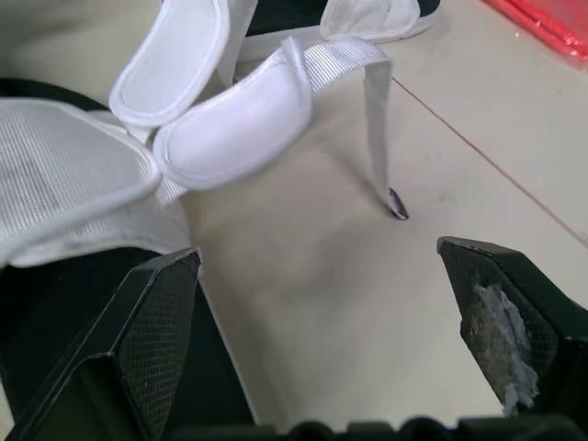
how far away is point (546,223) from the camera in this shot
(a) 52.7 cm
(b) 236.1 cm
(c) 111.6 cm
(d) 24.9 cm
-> d
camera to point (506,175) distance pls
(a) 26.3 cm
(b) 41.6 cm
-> a
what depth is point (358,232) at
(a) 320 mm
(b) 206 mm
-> b
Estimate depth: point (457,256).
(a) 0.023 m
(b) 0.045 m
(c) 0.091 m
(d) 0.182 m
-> c
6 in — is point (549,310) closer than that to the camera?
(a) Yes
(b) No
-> a
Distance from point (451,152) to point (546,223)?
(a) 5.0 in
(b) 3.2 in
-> b
